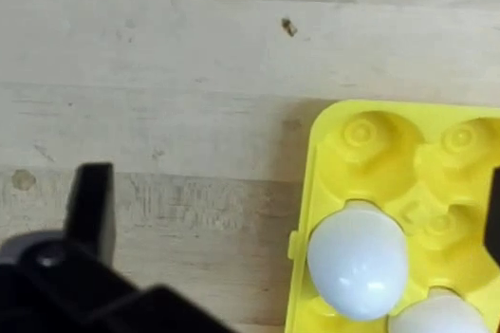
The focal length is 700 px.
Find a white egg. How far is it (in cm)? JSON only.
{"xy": [356, 243], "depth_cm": 30.3}
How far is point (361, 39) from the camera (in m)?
0.312
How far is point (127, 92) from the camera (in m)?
0.331
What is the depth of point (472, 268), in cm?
34.2
